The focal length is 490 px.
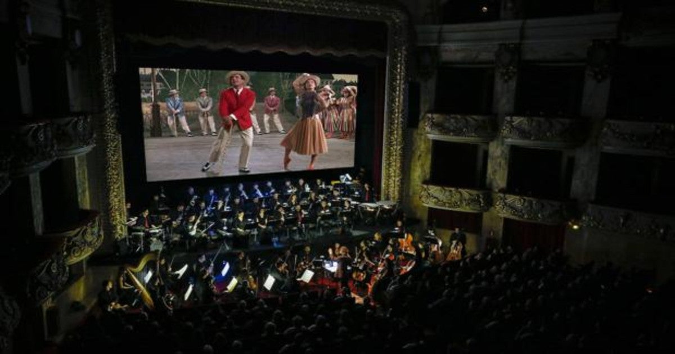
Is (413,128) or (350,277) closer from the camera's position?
(350,277)

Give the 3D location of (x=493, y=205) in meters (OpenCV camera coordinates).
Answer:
(6.21, 1.13, 19.77)

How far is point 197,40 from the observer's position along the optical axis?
16.6m

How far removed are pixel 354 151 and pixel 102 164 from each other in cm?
1115

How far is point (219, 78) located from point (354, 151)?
7085 millimetres

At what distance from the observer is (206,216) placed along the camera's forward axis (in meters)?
16.5

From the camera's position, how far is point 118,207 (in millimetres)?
15945

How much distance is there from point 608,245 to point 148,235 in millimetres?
15663

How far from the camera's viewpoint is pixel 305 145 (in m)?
21.9

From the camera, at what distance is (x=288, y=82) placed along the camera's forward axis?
20.9 metres

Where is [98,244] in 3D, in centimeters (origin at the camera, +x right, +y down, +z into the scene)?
(-636, 180, 1315)

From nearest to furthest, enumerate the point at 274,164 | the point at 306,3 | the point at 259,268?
the point at 259,268 < the point at 306,3 < the point at 274,164

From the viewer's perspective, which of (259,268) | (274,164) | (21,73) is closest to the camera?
(21,73)

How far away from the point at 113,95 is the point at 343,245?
928 centimetres

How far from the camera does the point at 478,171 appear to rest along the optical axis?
20719 millimetres

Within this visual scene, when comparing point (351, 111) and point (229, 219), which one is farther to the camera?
point (351, 111)

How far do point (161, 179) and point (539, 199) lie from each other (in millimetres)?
14140

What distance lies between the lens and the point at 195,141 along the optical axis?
19.5 metres

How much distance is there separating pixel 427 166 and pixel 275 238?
7518 millimetres

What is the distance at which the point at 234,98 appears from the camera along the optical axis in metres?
19.9

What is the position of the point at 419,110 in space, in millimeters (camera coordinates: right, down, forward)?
(3501, -2831, 21016)

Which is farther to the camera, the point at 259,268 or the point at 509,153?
the point at 509,153

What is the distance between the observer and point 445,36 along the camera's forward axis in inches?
791
